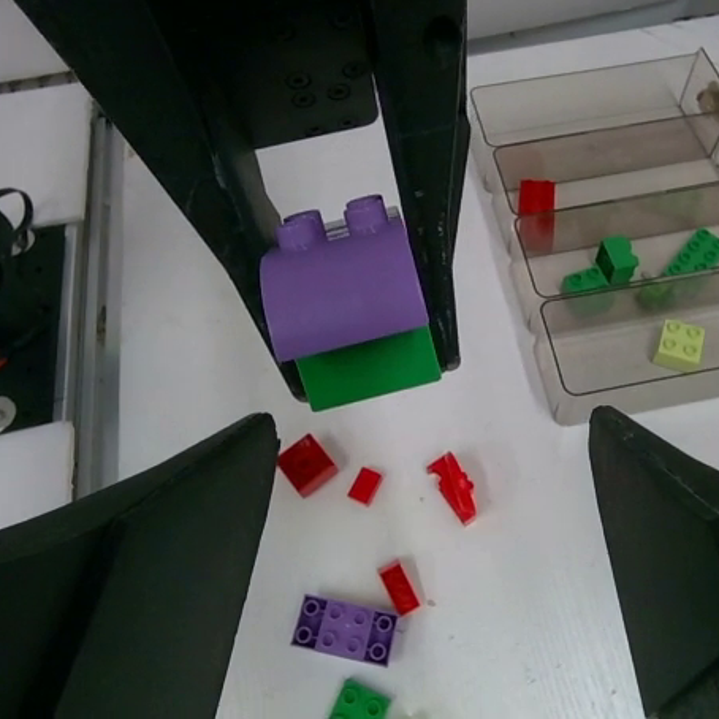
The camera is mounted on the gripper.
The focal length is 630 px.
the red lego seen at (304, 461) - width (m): 0.03
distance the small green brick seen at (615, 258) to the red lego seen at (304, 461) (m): 0.29
